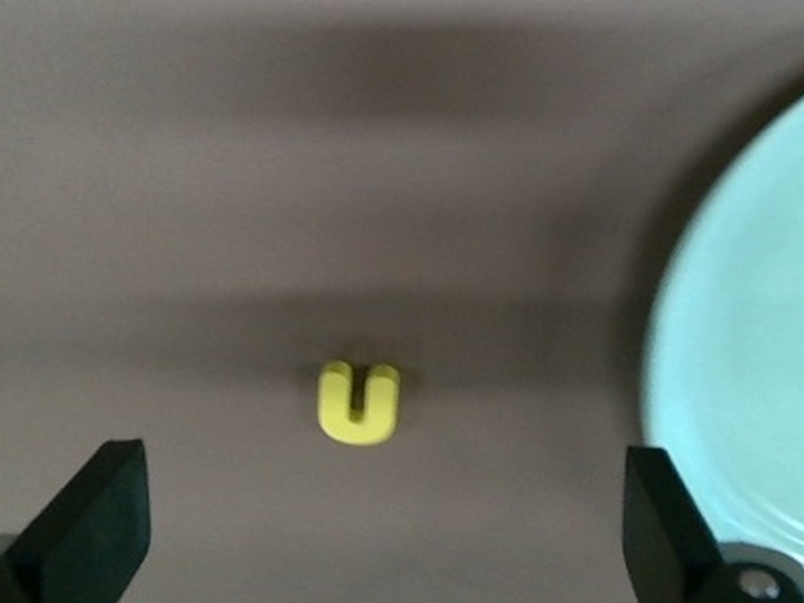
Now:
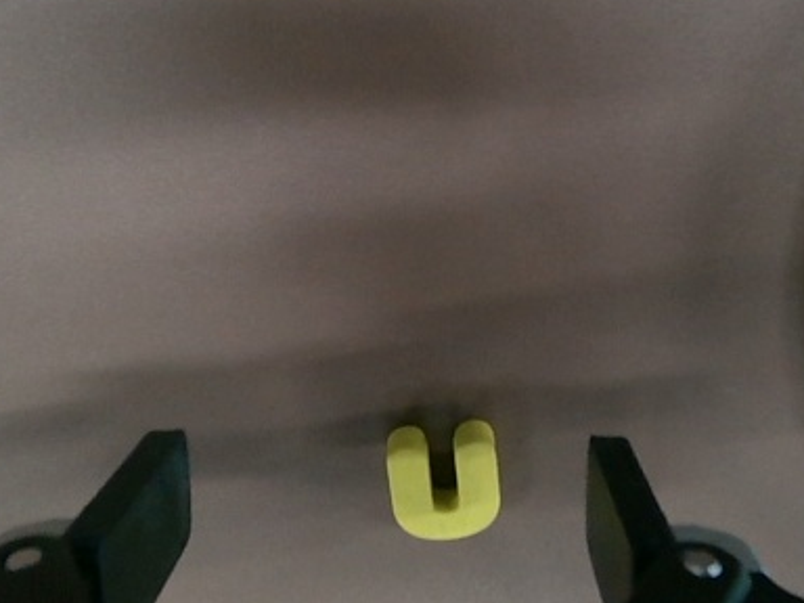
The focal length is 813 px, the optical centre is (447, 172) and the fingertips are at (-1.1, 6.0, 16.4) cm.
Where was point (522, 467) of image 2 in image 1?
[415, 402]
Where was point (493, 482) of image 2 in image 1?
[392, 408]
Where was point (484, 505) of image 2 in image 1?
[383, 424]
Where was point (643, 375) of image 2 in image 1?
[506, 345]
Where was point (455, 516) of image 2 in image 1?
[361, 427]
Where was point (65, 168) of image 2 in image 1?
[147, 145]
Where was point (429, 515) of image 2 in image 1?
[343, 424]
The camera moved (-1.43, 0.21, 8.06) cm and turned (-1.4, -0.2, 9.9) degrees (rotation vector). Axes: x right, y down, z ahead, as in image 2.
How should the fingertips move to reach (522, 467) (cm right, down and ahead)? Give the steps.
In image 1: (415, 402)
Lens distortion: small
With the camera's turn undone = (415, 402) rotated by (1.4, 0.2, -9.9) degrees = (456, 383)
Shift in y = 383 - 467 = -84 px
Pixels from centre = 383 - 172 = 211 px
Depth = (focal length × move down - pixels from centre × move ahead) / shift = (813 × 0.21 - 211 × 8.06) / (-84) = (170.73 - 1700.66) / (-84) = -1529.93 / (-84) = 18.2 cm
Right of the camera = (x - centre x) × depth / focal length = (522 - 447) × 18.2 / 813 = 1.7 cm
Down from the camera = (y - centre y) × depth / focal length = (467 - 172) × 18.2 / 813 = 6.6 cm
Offset = (right, down, depth) - fingertips = (1.7, 6.6, 18.2) - (-1.1, 6.0, 16.4) = (2.8, 0.6, 1.8) cm
Would closing now pinch that exact spot? no
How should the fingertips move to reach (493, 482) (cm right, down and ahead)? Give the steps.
In image 1: (392, 408)
Lens distortion: small
With the camera's turn undone = (392, 408) rotated by (1.4, 0.2, -9.9) degrees = (435, 392)
Shift in y = 392 - 482 = -90 px
Pixels from centre = 392 - 172 = 220 px
Depth = (focal length × move down - pixels from centre × move ahead) / shift = (813 × 0.21 - 220 × 8.06) / (-90) = (170.73 - 1773.2) / (-90) = -1602.47 / (-90) = 17.8 cm
Right of the camera = (x - centre x) × depth / focal length = (493 - 447) × 17.8 / 813 = 1.0 cm
Down from the camera = (y - centre y) × depth / focal length = (482 - 172) × 17.8 / 813 = 6.8 cm
Offset = (right, down, depth) - fingertips = (1.0, 6.8, 17.8) - (-1.1, 6.0, 16.4) = (2.1, 0.8, 1.4) cm
Would closing now pinch that exact spot? maybe
